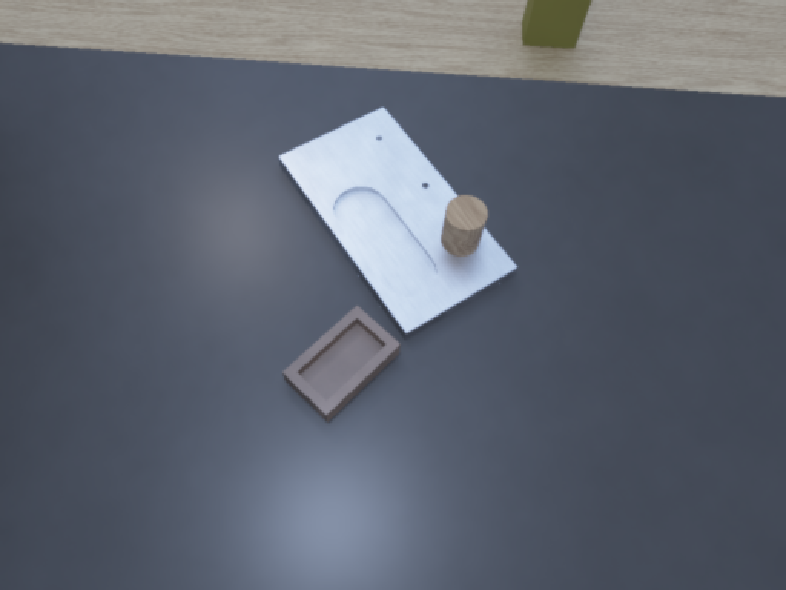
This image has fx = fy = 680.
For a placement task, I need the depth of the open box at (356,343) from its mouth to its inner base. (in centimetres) 1 cm.
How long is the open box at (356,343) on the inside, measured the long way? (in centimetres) 6 cm.
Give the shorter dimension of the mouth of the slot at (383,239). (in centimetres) 5 cm.
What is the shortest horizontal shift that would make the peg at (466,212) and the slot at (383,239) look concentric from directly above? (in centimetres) 6 cm.
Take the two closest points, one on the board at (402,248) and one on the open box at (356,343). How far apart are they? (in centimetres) 1 cm.
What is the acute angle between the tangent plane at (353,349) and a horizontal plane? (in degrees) 0 degrees.
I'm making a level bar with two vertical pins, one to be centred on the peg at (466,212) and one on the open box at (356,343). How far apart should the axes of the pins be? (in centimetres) 14 cm.
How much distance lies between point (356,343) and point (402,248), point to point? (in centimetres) 9 cm.
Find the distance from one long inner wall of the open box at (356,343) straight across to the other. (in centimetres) 3 cm.
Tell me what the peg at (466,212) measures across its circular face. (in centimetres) 3 cm.
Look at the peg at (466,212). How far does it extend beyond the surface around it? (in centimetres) 4 cm.
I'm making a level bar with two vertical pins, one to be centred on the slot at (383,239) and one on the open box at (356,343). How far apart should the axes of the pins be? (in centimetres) 11 cm.
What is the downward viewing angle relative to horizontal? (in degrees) 63 degrees.
